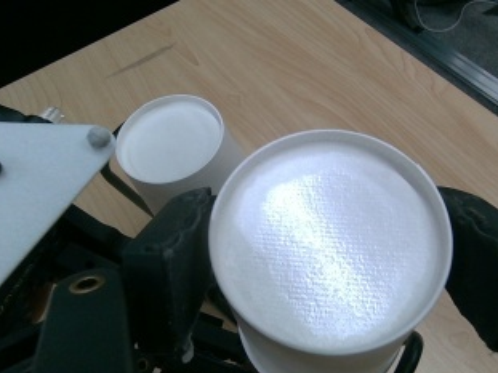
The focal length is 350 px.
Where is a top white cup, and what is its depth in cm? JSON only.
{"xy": [332, 240], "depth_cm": 8.0}
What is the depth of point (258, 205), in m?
0.085
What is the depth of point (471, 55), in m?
1.305
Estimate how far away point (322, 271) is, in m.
0.077
